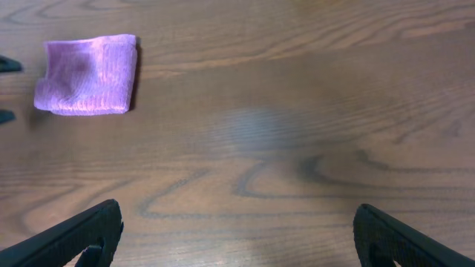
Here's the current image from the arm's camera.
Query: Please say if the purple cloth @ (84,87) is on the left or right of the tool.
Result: left
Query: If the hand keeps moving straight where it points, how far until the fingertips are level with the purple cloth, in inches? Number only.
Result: 13.0
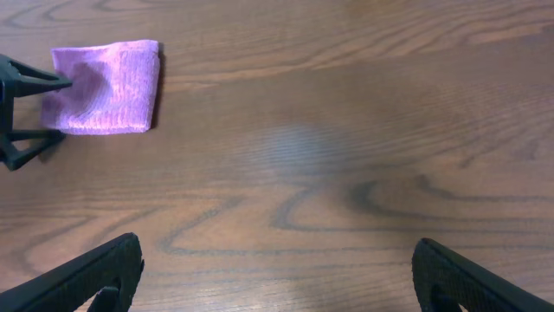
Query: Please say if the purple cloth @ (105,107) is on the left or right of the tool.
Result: left
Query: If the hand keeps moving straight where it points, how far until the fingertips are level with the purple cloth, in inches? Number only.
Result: 12.5
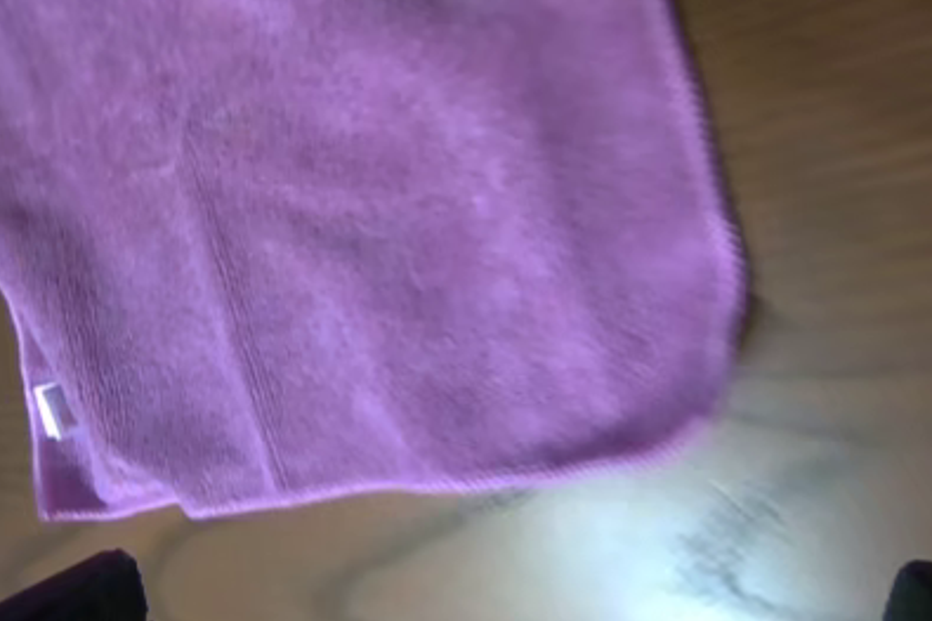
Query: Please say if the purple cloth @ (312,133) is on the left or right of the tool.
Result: left
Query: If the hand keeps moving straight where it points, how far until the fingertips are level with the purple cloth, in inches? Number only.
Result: 6.5
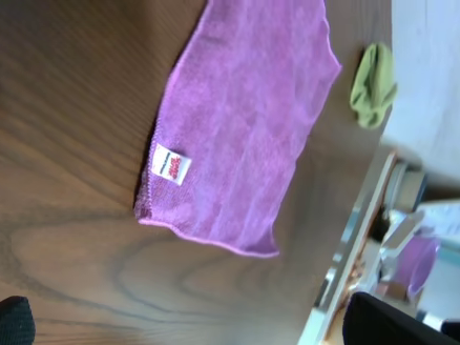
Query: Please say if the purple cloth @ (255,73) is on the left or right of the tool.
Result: right
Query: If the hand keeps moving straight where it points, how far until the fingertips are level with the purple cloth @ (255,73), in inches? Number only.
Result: 10.5
